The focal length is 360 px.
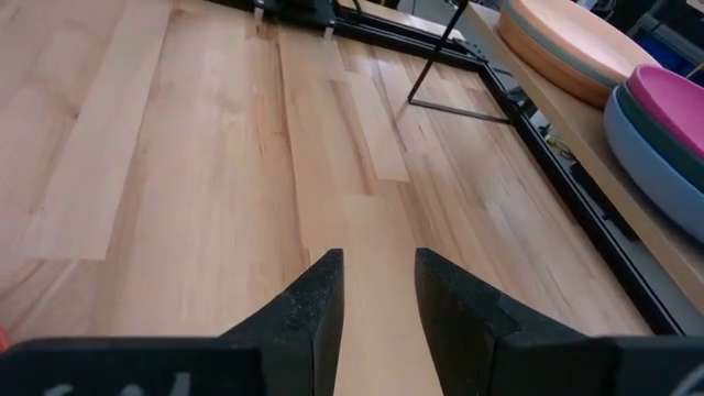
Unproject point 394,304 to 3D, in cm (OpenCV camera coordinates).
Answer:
(3.6, 8.6, 29.7)

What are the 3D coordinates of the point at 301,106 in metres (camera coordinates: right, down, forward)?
(-0.058, -0.113, 0.424)

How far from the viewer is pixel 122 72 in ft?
1.166

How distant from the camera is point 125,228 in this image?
0.258 metres

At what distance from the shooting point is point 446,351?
8.7 centimetres

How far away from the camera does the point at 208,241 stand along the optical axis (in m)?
0.274

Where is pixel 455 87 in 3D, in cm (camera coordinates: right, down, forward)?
(18.1, -19.6, 61.3)

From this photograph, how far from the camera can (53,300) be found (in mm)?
214

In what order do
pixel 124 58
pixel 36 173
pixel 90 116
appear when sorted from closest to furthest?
1. pixel 36 173
2. pixel 90 116
3. pixel 124 58

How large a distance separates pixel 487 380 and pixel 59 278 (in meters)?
0.262

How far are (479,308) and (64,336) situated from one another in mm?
242

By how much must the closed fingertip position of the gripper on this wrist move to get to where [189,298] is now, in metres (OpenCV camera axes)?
(-0.121, 0.048, 0.134)

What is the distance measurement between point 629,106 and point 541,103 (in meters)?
0.074

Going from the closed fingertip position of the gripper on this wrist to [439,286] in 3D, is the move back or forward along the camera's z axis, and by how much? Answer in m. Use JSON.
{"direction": "back", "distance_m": 0.021}

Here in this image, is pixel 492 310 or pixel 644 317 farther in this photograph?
pixel 644 317

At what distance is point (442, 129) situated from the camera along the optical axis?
0.507 m

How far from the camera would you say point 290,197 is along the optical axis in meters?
0.330

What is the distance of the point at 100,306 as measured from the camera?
221mm

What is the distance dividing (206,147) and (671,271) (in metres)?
0.362

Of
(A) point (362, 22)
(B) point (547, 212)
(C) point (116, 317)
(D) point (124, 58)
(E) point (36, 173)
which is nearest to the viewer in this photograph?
(C) point (116, 317)

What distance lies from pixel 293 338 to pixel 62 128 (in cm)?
33.8

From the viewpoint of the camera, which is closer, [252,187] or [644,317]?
[252,187]

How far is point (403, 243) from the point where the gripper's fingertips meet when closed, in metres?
0.238

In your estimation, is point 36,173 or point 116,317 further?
point 36,173

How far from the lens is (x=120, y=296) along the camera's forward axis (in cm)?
22.8

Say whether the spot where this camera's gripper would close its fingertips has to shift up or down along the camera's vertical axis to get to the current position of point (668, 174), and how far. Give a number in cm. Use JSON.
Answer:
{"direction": "up", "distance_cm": 3.4}
